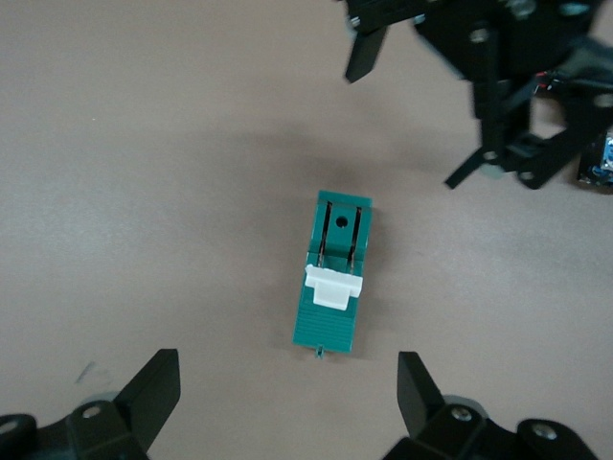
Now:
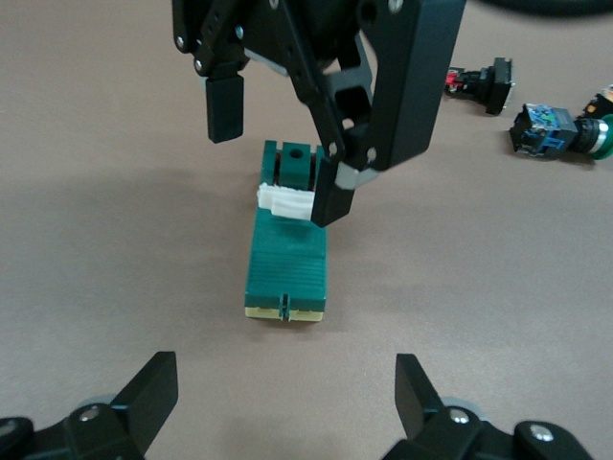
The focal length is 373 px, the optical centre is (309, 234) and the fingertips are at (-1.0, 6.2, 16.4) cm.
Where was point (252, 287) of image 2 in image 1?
[297, 337]
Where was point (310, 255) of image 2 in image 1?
[343, 315]
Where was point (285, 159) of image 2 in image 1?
[332, 227]
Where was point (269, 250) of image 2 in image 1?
[311, 310]
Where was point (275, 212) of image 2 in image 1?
[316, 294]
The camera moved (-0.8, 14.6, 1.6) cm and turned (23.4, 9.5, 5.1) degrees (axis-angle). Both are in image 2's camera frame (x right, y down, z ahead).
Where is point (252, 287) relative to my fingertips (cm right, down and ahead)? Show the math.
Match in image 1: (297, 337)
Lens distortion: small
With the camera's turn undone = (297, 337) rotated by (-23.4, -9.5, -5.1) degrees = (243, 543)
Parallax in y = 543 - 287 = 256 px
Pixels from centre = 543 - 234 = 309 px
Depth = (focal length * move down - pixels from centre * move ahead) / parallax = (373 * 14.6 - 309 * 1.6) / 256 = (5445.8 - 494.4) / 256 = 4951.4 / 256 = 19.3 cm
Right of the camera = (x - centre x) * depth / focal length = (252 - 309) * 19.3 / 373 = -2.9 cm
Down from the camera = (y - centre y) * depth / focal length = (287 - 234) * 19.3 / 373 = 2.7 cm
Offset = (right, down, depth) - fingertips = (-2.9, 2.7, 19.3) - (-1.0, 6.2, 16.4) = (-1.9, -3.5, 2.9) cm
Would the fingertips close on that exact spot? no
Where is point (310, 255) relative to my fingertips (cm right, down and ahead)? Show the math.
Match in image 1: (343, 315)
Lens distortion: small
With the camera's turn undone = (343, 315) rotated by (-23.4, -9.5, -5.1) degrees = (297, 500)
Parallax in y = 500 - 255 = 245 px
Pixels from centre = 500 - 234 = 266 px
Depth = (focal length * move down - pixels from centre * move ahead) / parallax = (373 * 14.6 - 266 * 1.6) / 245 = (5445.8 - 425.6) / 245 = 5020.2 / 245 = 20.5 cm
Right of the camera = (x - centre x) * depth / focal length = (310 - 309) * 20.5 / 373 = 0.1 cm
Down from the camera = (y - centre y) * depth / focal length = (255 - 234) * 20.5 / 373 = 1.2 cm
Offset = (right, down, depth) - fingertips = (0.1, 1.2, 20.5) - (-1.0, 6.2, 16.4) = (1.1, -5.0, 4.1) cm
Would the fingertips close on that exact spot? no
